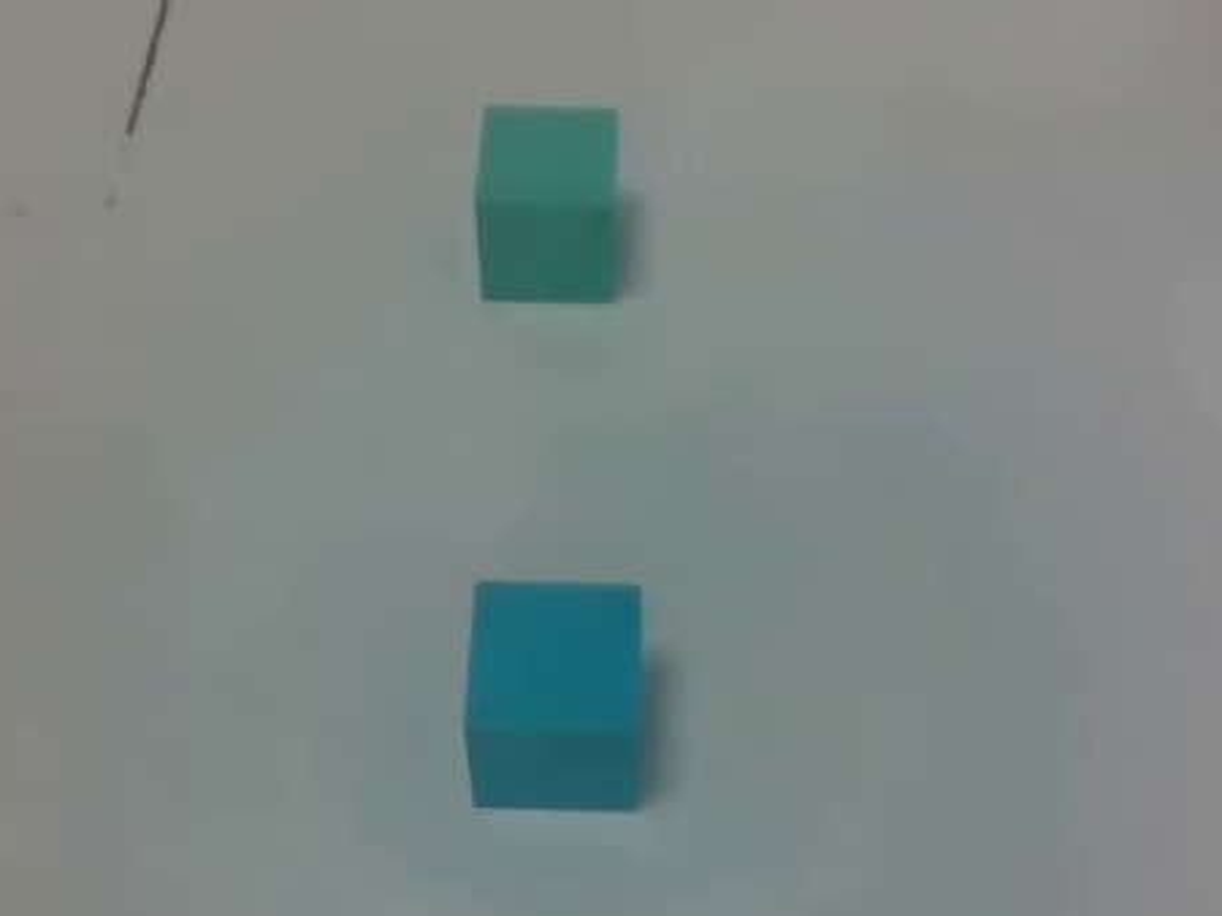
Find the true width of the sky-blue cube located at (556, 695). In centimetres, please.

4.0

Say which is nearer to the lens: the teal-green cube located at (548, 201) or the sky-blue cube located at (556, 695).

sky-blue cube

